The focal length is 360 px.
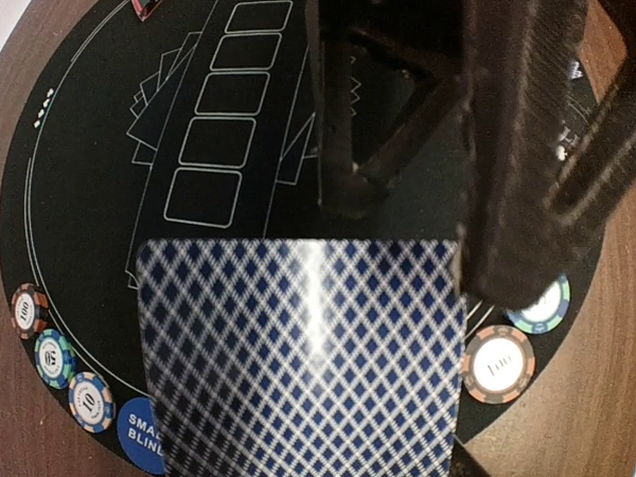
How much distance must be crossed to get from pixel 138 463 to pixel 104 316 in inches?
3.73

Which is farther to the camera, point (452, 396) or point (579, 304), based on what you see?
point (579, 304)

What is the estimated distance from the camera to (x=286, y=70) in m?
0.209

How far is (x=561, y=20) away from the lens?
0.100ft

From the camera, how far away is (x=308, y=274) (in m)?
0.060

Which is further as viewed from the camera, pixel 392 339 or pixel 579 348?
pixel 579 348

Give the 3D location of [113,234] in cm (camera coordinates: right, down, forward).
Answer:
(-13.1, -0.3, 20.5)

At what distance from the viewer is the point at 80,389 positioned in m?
0.180

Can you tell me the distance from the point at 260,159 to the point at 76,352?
0.175 meters

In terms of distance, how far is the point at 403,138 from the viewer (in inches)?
4.46

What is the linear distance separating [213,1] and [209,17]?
0.020 metres

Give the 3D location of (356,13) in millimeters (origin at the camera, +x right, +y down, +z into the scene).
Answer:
(12, -73, 99)

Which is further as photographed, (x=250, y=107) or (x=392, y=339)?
(x=250, y=107)

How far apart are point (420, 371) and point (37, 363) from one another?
0.261 m

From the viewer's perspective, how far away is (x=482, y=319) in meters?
0.162

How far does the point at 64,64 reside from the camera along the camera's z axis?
10.12 inches

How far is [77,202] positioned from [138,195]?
0.058 meters

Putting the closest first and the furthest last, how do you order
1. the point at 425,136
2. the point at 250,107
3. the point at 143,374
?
the point at 425,136 → the point at 143,374 → the point at 250,107

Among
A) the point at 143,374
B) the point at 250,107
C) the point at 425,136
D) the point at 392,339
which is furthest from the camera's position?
the point at 250,107

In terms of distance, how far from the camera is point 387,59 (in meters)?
0.111

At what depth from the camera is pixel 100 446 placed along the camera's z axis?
0.591ft

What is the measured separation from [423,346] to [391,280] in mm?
14

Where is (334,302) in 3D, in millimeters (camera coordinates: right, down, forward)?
(3, 11, 60)
